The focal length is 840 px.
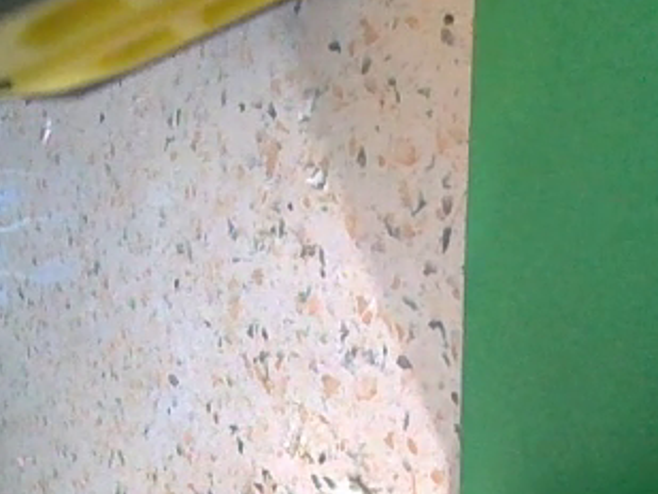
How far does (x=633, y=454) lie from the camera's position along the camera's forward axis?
7.6 centimetres

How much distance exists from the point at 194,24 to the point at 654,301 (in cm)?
5.7

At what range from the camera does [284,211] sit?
13.5 cm

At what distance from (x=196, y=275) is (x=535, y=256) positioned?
0.088 metres

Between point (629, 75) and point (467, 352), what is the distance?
0.125ft

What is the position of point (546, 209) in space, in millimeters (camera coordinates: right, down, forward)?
(23, -4, 86)

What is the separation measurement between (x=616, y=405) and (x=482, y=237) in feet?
0.087

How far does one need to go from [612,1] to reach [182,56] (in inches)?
4.02

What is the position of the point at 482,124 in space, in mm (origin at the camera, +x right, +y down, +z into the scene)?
(18, -14, 96)

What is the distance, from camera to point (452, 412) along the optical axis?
0.334 feet

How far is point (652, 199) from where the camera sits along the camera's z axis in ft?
0.244

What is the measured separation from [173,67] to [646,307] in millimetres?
117

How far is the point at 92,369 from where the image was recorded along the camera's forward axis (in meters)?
0.216

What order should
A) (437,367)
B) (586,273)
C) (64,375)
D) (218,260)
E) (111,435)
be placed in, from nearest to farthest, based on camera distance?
(586,273) < (437,367) < (218,260) < (111,435) < (64,375)

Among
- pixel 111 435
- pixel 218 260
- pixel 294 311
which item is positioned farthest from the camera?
pixel 111 435

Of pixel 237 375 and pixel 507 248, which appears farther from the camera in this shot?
pixel 237 375

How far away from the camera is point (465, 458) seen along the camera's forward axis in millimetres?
99

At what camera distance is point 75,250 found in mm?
223

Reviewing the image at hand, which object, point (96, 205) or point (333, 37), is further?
point (96, 205)

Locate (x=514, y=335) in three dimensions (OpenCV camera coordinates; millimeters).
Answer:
(21, 10, 91)

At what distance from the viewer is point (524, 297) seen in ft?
0.294

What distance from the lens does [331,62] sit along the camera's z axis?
122 mm

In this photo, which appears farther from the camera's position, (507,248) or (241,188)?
(241,188)
